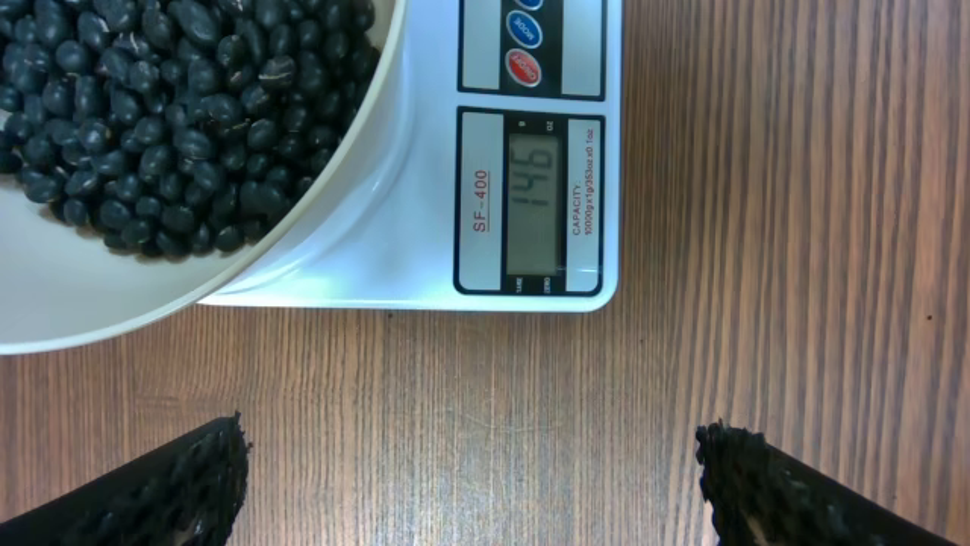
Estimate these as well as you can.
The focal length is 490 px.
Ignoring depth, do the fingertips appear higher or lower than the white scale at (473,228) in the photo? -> Lower
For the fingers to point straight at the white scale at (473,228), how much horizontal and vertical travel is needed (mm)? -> left: 4, then up: 9
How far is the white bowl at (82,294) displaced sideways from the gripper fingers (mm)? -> left: 106
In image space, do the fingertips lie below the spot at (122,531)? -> Nope
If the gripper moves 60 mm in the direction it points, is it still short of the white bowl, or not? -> Nope
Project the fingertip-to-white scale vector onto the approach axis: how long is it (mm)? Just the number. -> 96
